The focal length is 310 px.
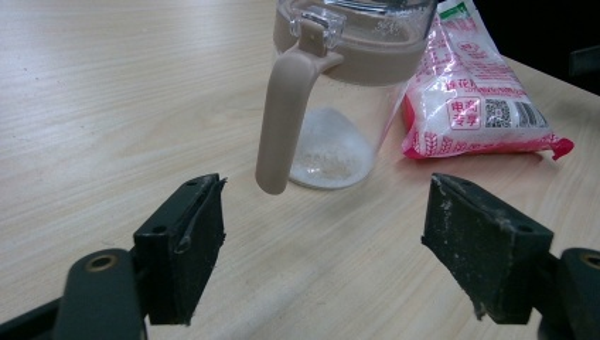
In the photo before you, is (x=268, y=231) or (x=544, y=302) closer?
(x=544, y=302)

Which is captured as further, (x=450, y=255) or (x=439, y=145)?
(x=439, y=145)

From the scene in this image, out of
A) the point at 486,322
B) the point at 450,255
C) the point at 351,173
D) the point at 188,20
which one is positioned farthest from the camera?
the point at 188,20

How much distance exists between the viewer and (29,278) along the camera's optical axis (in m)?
0.13

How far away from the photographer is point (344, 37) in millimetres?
139

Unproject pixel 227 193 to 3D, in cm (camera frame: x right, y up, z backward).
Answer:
(-4.3, -1.4, -18.0)

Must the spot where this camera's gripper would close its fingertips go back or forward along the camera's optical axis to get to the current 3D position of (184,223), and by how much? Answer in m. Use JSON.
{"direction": "back", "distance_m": 0.043}

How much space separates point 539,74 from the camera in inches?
17.37

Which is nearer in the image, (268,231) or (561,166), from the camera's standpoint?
(268,231)

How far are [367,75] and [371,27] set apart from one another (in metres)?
0.02

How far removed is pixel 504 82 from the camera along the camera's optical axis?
25.0 centimetres

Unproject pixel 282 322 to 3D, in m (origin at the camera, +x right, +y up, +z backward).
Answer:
(-0.008, -0.066, -0.133)

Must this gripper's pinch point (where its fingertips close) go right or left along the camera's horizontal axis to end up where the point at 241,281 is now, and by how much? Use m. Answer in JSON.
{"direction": "left", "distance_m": 0.037}

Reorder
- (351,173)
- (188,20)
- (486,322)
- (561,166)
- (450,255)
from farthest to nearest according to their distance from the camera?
(188,20) → (561,166) → (351,173) → (486,322) → (450,255)

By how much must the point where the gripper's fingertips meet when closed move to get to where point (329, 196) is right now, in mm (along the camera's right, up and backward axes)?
(8, -9, -78)

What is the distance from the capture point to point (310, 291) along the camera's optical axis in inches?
5.73

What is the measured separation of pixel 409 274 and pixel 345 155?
0.07 m

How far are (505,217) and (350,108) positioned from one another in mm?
103

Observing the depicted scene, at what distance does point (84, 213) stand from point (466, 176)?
0.25 metres

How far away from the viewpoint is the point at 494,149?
0.782 feet

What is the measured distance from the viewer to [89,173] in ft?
0.57

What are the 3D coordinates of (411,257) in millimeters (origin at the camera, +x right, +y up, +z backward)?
(61, -48, -170)

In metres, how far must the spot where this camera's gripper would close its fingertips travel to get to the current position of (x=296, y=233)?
0.06

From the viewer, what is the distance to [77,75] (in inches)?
9.52

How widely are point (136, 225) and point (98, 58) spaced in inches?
7.52

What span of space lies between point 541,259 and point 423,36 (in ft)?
0.40

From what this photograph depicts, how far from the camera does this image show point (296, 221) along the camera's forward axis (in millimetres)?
174
